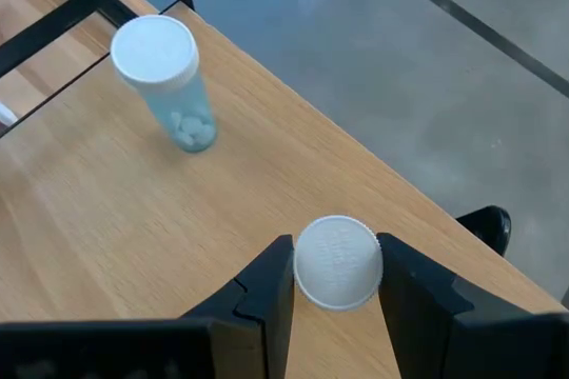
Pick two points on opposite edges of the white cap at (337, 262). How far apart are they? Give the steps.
True span ≈ 2.6 cm
Endpoints: (337, 216), (337, 310)
Span in pixels = 310 − 216 = 94 px
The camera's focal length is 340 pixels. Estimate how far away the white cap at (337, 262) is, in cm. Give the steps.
Depth = focal length × true span ÷ span in pixels = 340 × 2.6 ÷ 94 = 9.4 cm
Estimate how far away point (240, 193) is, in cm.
16.1
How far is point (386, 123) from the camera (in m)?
1.321
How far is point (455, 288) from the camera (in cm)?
6.9
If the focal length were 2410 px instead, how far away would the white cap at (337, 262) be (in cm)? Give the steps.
Depth = focal length × true span ÷ span in pixels = 2410 × 2.6 ÷ 94 = 66.7 cm
